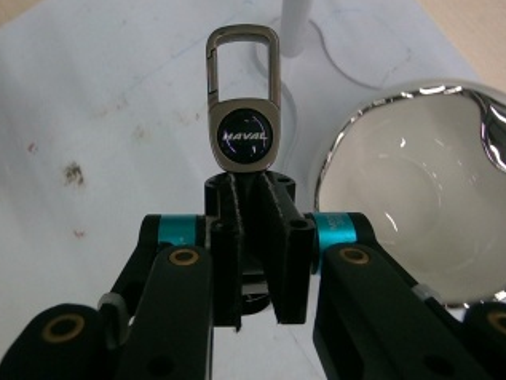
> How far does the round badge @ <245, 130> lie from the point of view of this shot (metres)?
Depth: 0.123 metres.
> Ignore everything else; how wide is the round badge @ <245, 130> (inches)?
0.8 inches, roughly.
